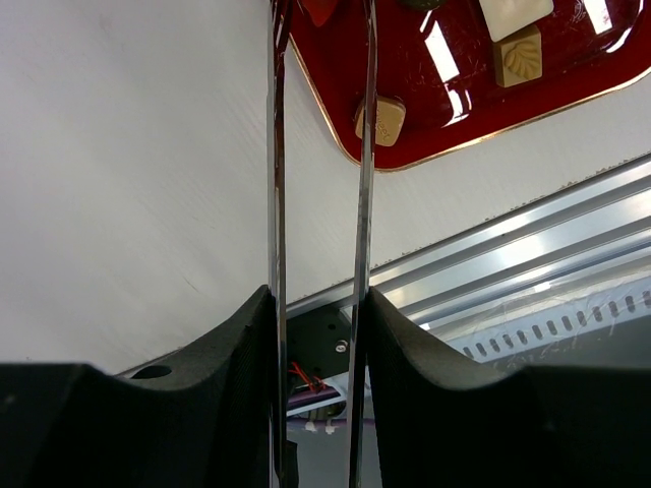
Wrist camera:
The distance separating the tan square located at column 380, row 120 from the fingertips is 11.6 cm.
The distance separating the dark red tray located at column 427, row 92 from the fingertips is 13.6 cm.
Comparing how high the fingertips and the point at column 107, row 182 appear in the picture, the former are lower.
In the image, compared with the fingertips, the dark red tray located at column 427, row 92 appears higher.
